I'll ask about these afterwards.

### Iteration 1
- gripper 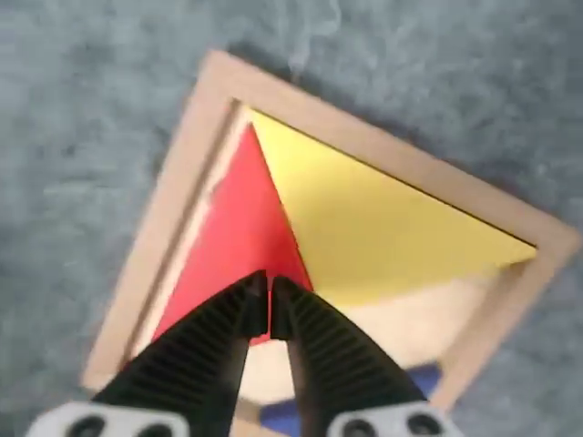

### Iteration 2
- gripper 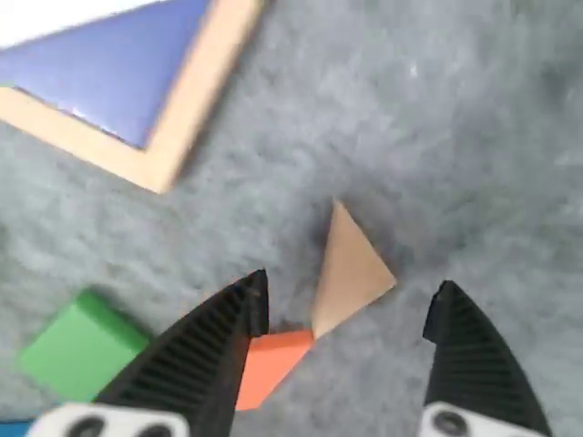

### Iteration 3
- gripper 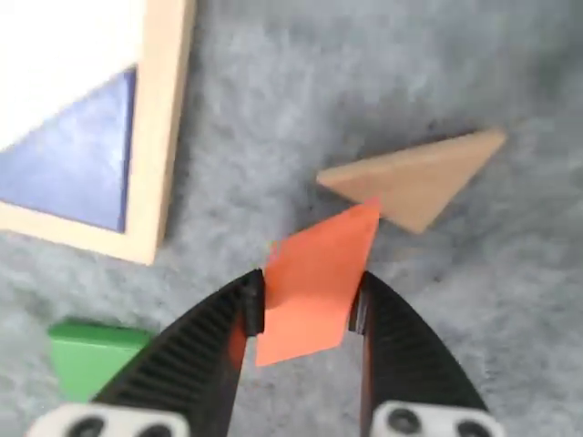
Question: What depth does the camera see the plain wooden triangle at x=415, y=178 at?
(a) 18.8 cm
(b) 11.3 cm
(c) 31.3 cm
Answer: b

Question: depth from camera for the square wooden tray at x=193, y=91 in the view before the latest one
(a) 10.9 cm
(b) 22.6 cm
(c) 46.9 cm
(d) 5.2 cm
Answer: a

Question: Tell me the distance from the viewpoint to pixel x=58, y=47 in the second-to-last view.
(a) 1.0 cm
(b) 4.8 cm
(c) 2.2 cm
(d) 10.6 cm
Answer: d

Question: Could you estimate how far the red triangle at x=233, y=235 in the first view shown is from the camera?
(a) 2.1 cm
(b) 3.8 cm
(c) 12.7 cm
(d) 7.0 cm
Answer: c

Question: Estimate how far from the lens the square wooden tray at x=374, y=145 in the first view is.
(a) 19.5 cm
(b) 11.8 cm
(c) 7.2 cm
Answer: b

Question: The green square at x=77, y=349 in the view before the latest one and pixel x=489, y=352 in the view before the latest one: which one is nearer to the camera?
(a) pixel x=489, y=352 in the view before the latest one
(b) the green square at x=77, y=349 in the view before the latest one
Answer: a

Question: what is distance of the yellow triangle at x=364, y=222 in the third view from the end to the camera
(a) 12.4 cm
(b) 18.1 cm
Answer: a

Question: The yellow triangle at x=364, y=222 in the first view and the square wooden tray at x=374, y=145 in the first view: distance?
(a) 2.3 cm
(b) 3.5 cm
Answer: a

